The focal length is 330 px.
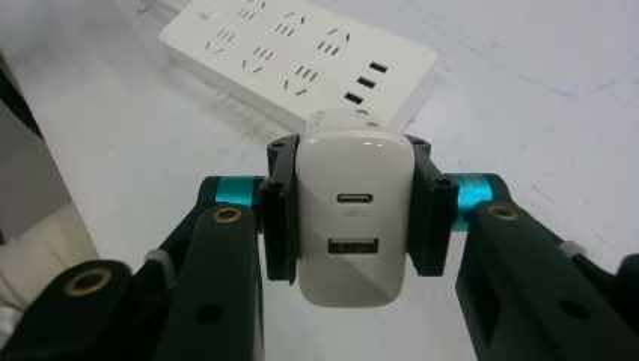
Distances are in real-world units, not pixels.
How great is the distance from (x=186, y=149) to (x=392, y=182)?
208 mm

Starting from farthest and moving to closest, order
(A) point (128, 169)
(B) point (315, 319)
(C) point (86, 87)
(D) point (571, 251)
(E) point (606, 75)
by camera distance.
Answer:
1. (C) point (86, 87)
2. (A) point (128, 169)
3. (E) point (606, 75)
4. (B) point (315, 319)
5. (D) point (571, 251)

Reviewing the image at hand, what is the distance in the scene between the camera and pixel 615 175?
0.18m

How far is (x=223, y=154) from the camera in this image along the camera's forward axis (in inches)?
9.72

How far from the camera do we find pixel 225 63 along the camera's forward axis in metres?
0.24

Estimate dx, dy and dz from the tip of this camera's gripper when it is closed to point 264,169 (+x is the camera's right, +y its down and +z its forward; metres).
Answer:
(-0.048, -0.014, 0.122)

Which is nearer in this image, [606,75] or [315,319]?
[315,319]

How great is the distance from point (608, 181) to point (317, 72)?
184 mm

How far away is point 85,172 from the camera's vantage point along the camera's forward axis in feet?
0.88

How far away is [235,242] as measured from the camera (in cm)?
6.6

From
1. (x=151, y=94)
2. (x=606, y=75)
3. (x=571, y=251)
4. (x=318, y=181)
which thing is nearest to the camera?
(x=571, y=251)

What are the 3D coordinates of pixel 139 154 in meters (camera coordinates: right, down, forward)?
(-0.146, -0.021, 0.265)

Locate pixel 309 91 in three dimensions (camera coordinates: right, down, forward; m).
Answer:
(-0.006, -0.059, 0.217)

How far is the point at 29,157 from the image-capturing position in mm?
1201

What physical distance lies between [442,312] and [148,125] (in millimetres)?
261

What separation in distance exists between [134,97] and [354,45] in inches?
8.03

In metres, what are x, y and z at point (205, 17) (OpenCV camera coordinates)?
(-0.094, -0.135, 0.270)

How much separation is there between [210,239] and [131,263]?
0.20 meters

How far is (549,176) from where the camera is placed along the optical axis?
191mm

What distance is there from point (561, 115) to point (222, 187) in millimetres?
218

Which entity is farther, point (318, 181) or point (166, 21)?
point (166, 21)

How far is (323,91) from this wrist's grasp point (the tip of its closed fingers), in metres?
0.12

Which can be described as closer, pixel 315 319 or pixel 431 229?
pixel 431 229

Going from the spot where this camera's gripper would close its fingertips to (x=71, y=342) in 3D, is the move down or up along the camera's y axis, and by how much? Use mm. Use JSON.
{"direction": "down", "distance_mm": 16}

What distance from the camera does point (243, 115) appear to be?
258 mm

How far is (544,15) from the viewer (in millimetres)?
239

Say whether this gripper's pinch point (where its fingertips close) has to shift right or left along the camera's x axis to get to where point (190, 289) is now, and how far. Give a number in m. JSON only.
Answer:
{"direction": "left", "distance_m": 0.030}
